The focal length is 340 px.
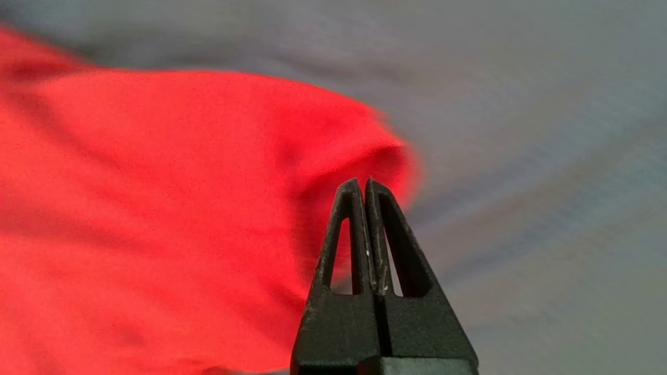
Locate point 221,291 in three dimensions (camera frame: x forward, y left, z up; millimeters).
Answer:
(176, 60, -54)

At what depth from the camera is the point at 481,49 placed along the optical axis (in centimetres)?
18.3

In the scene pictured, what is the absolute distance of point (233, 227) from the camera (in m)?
0.174

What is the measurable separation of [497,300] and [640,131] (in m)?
0.126

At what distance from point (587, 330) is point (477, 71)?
17.3cm

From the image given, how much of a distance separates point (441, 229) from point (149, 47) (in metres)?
0.194

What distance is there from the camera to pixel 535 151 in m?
0.189

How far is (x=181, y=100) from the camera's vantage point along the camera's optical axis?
167 millimetres

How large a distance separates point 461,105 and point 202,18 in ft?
0.497

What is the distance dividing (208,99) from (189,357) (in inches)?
5.35

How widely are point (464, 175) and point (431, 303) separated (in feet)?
0.417

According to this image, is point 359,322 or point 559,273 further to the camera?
point 559,273

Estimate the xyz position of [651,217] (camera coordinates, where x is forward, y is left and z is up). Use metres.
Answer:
(0.195, -0.186, -0.017)

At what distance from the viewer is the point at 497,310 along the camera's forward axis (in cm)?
20.7

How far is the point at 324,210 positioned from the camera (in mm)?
172

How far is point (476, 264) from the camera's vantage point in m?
0.200

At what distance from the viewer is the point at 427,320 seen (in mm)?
76

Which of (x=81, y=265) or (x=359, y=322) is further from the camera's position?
(x=81, y=265)

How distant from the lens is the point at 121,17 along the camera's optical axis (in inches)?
7.14

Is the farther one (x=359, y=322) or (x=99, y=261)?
(x=99, y=261)

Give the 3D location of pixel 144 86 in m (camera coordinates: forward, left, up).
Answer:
(0.168, 0.096, 0.052)
